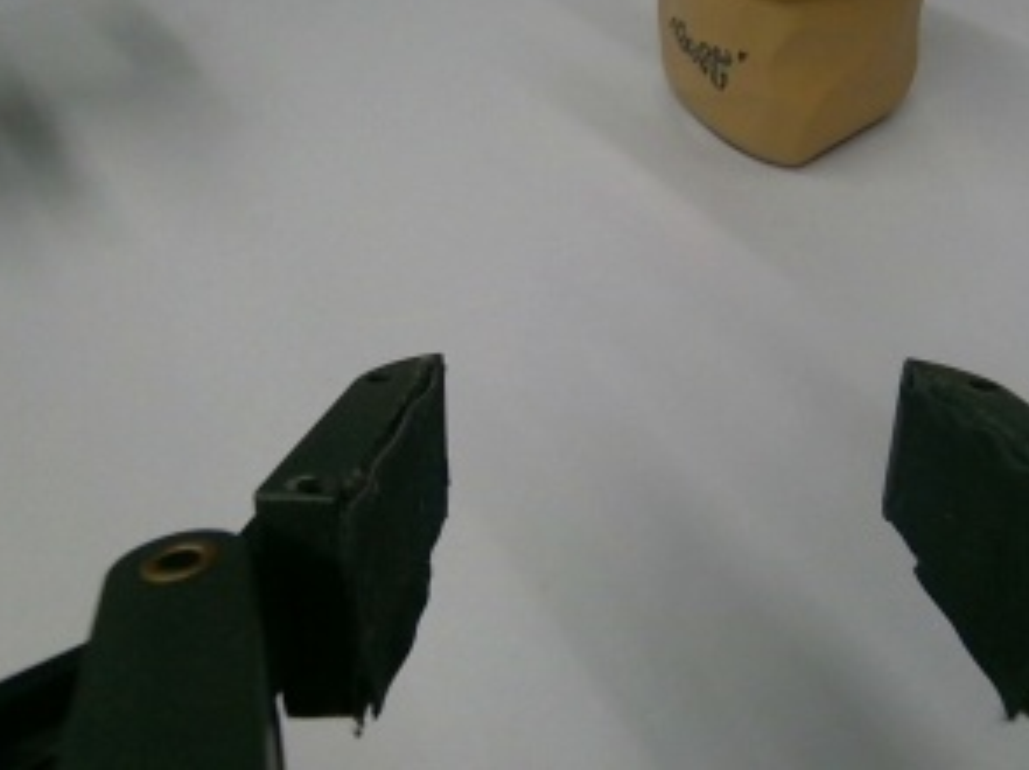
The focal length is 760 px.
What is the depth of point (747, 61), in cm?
21.7
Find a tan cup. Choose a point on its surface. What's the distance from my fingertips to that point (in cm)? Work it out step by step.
Where the fingertips would meet: at (654, 394), depth ≈ 11.2 cm
Tan cup: at (789, 64), depth ≈ 21.3 cm
Forward = object depth - fingertip depth = 21.3 - 11.2 = 10.1 cm
Right of the fingertips ≈ 4.6 cm
Down from the fingertips ≈ -8.6 cm
Total distance = sqrt(forward^2 + right^2 + down^2) = sqrt(10.1^2 + 4.6^2 + (-8.6)^2) = 14.0 cm
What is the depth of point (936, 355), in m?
0.196
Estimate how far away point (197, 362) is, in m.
0.237
